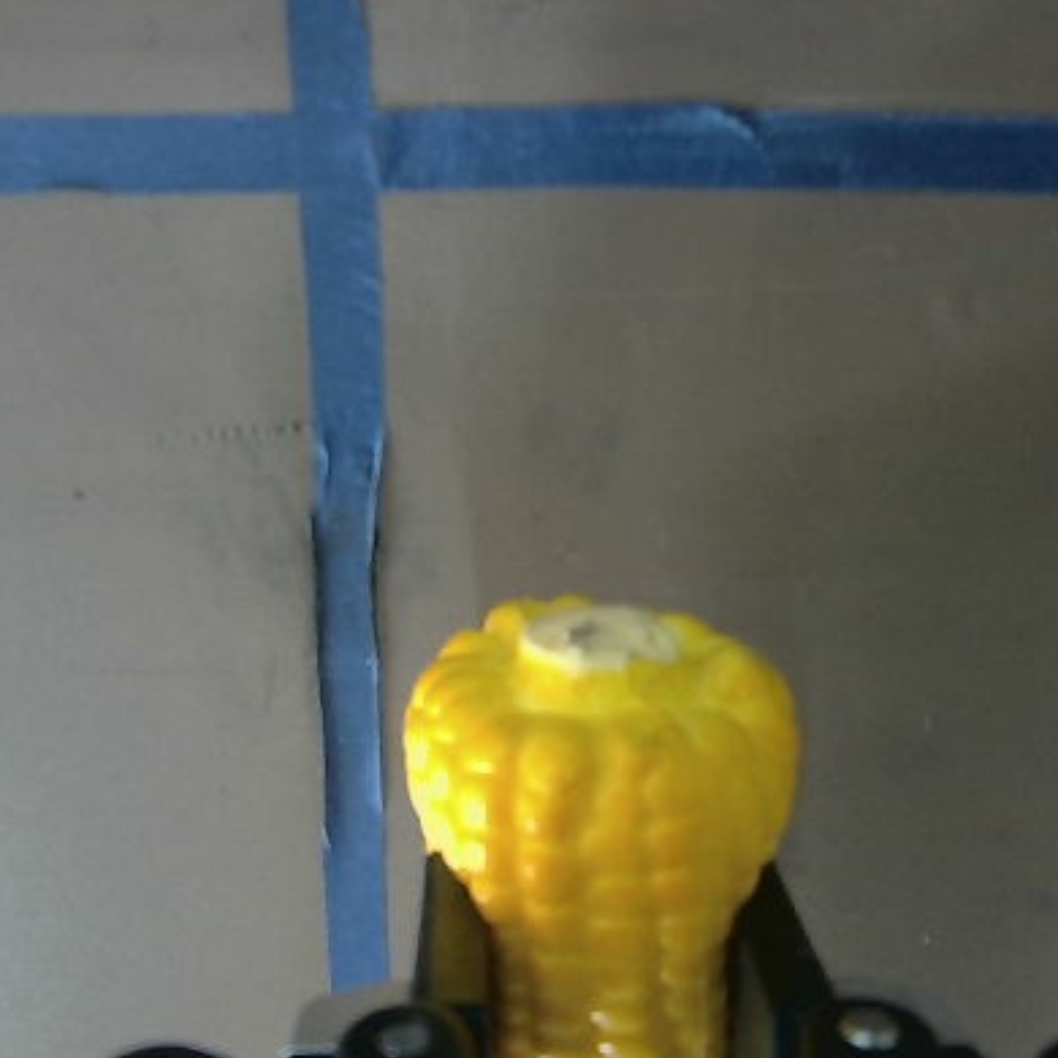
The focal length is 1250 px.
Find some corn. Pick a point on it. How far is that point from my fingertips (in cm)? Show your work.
Where the fingertips would meet: pixel (595, 929), depth ≈ 16.0 cm
Corn: pixel (603, 752), depth ≈ 13.5 cm
Forward = object depth - fingertip depth = 13.5 - 16.0 = -2.5 cm
Right of the fingertips ≈ -0.1 cm
Down from the fingertips ≈ -2.8 cm
Total distance = √(forward² + right² + down²) = √((-2.5)² + (-0.1)² + (-2.8)²) = 3.8 cm
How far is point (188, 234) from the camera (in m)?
0.16
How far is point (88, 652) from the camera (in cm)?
19.0
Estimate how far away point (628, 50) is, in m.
0.15
